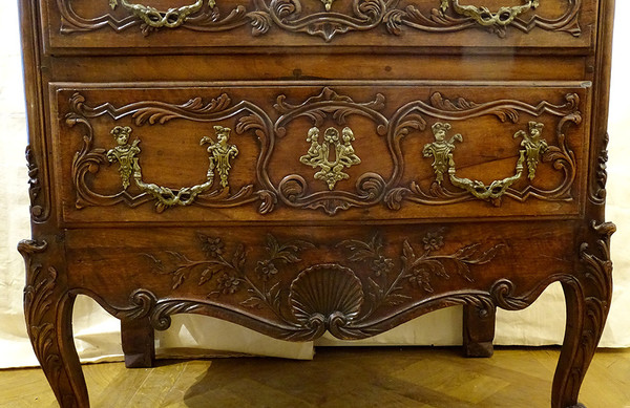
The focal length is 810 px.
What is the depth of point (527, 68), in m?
1.435
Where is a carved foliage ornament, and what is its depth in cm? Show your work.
Position in the image: (323, 280)
Edge pixels: (153, 271), (497, 252)
Apparent size = √((497 − 153)² + (271 − 252)²) = 345 px
Actual size ≈ 62.8 cm
Distance = focal length × actual size ÷ apparent size = 810 × 62.8 ÷ 345 = 147.4 cm
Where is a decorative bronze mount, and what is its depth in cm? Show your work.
Position in the image: (164, 192)
Edge pixels: (109, 162), (230, 168)
Apparent size = √((230 − 109)² + (168 − 162)²) = 121 px
Actual size ≈ 21.0 cm
Distance = focal length × actual size ÷ apparent size = 810 × 21.0 ÷ 121 = 140.6 cm
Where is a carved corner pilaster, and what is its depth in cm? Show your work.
Position in the image: (37, 188)
Edge pixels: (29, 146), (41, 221)
Apparent size = √((41 − 29)² + (221 − 146)²) = 76 px
Actual size ≈ 13.4 cm
Distance = focal length × actual size ÷ apparent size = 810 × 13.4 ÷ 76 = 142.8 cm
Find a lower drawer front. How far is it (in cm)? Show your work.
Position in the image: (315, 150)
Edge pixels: (55, 154), (584, 150)
Apparent size = √((584 − 55)² + (154 − 150)²) = 529 px
Actual size ≈ 93.0 cm
Distance = focal length × actual size ÷ apparent size = 810 × 93.0 ÷ 529 = 142.4 cm
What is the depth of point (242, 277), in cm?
147.1
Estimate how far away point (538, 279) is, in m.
1.503
